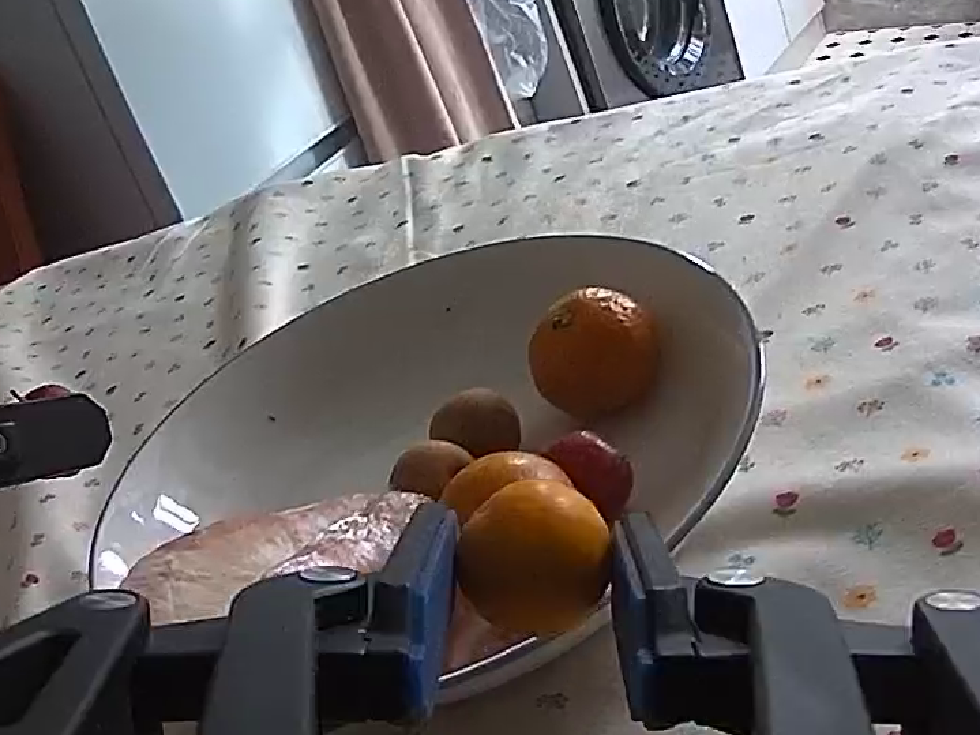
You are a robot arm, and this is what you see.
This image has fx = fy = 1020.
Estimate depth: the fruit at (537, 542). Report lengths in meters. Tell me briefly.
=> The z-distance from the camera to the fruit at (537, 542) is 0.124 m.
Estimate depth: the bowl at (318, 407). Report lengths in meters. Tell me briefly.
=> The z-distance from the camera to the bowl at (318, 407) is 0.357 m.
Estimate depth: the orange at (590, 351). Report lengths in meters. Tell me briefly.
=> The z-distance from the camera to the orange at (590, 351) is 0.299 m.
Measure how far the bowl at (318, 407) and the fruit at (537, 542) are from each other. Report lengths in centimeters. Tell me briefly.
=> The bowl at (318, 407) and the fruit at (537, 542) are 24.6 cm apart.
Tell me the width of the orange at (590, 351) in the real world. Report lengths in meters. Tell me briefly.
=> The real-world width of the orange at (590, 351) is close to 0.038 m.
